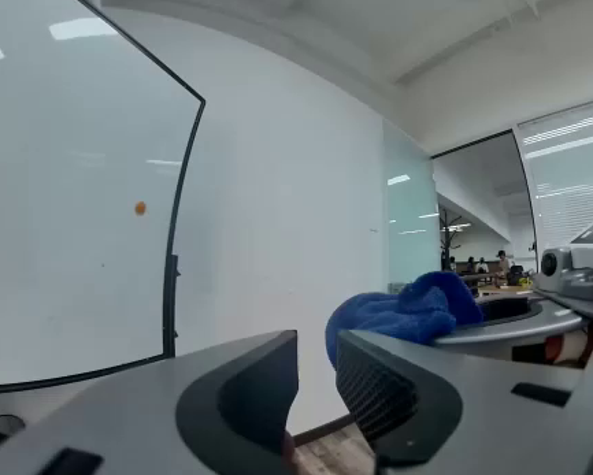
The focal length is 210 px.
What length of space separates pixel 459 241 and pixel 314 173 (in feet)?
12.632

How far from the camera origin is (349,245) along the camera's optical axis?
126.8cm

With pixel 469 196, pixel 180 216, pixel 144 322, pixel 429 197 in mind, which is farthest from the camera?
pixel 469 196

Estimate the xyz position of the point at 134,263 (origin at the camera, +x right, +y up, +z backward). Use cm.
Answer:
(-45.7, -7.5, -51.6)

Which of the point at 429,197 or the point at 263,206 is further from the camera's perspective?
the point at 429,197

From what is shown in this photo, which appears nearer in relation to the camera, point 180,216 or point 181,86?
point 181,86

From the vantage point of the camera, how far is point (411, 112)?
208.9 cm

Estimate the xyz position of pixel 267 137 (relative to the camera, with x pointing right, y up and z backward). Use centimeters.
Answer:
(-16.5, 54.1, -105.6)

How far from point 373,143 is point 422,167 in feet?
2.293

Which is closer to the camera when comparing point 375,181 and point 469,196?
point 375,181

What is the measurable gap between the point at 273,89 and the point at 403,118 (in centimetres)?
172.4

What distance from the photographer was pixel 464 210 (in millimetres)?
2335

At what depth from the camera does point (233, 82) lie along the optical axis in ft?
3.207

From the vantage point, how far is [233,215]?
96.3 cm

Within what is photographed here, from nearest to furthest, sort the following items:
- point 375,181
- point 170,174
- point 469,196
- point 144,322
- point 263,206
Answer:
point 144,322, point 170,174, point 263,206, point 375,181, point 469,196

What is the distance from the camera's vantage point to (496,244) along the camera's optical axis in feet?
10.290

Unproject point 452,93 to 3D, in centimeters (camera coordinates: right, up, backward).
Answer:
(174.6, 166.5, -165.7)

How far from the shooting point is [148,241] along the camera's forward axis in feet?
1.824

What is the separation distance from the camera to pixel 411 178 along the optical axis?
1.623m

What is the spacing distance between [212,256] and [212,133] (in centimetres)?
59.4

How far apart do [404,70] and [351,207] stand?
2074 mm

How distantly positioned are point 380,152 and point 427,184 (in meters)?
0.709

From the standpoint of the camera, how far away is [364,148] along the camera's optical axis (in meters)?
1.387
